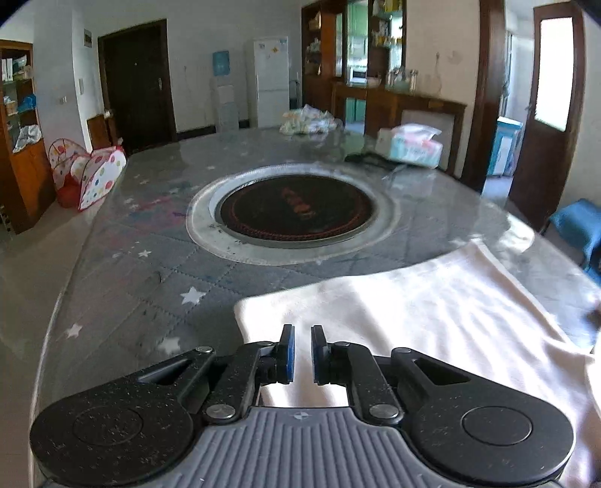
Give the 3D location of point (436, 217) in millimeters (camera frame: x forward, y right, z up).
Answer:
(370, 194, 67)

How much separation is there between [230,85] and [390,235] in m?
4.14

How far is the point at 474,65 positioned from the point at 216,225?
2237 mm

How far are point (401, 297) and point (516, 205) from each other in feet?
8.34

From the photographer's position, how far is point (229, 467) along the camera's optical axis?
4.1 cm

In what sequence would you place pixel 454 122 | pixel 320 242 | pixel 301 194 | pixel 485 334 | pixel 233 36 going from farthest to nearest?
pixel 233 36 > pixel 454 122 > pixel 301 194 > pixel 320 242 > pixel 485 334

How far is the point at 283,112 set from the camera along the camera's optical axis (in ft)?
11.75

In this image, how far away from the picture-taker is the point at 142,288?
259 mm

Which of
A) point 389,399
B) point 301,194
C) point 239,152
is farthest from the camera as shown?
point 239,152

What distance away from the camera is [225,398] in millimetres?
64

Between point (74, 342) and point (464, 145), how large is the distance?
2424 millimetres

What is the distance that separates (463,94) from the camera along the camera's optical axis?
1603mm

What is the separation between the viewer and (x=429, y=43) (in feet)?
5.35

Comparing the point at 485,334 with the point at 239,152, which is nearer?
the point at 485,334

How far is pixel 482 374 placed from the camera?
0.561 ft

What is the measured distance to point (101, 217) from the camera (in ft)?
1.31

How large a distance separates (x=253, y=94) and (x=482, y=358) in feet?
13.58

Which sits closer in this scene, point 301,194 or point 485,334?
point 485,334

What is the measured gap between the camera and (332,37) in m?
2.97

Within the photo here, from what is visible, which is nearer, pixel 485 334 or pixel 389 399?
pixel 389 399

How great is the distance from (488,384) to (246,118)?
433.3cm

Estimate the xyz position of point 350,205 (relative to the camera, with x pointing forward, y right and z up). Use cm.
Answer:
(40.1, 7.0, 8.6)

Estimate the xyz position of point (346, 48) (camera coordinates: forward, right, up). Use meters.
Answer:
(3.036, 0.617, 3.027)
